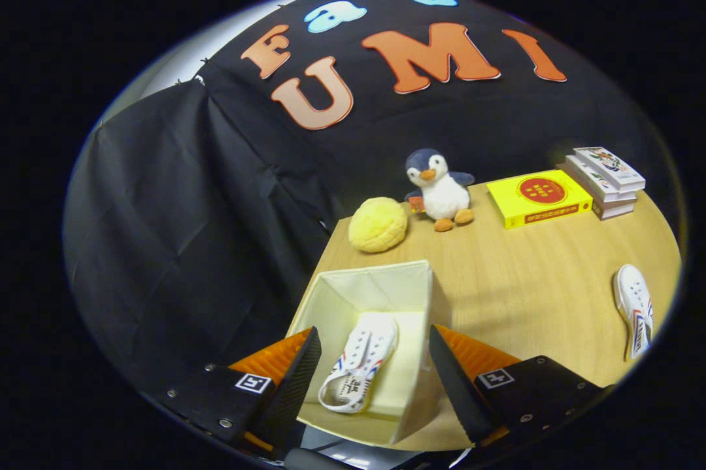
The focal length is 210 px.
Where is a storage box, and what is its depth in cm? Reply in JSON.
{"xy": [389, 289], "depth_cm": 33.5}
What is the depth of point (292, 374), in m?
0.08
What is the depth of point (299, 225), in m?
0.99
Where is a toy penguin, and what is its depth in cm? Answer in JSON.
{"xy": [441, 183], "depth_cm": 47.6}
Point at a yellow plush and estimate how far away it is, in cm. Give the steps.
Position in the image: (378, 226)
Edge pixels: (349, 224), (406, 224)
Apparent span = 406 - 349 = 57 px
Actual span ≈ 14.7 cm
Depth = focal length · actual span / apparent span = 210 · 14.7 / 57 = 54.2 cm
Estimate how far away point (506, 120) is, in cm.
46.6
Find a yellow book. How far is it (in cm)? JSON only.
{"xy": [540, 196], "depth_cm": 40.1}
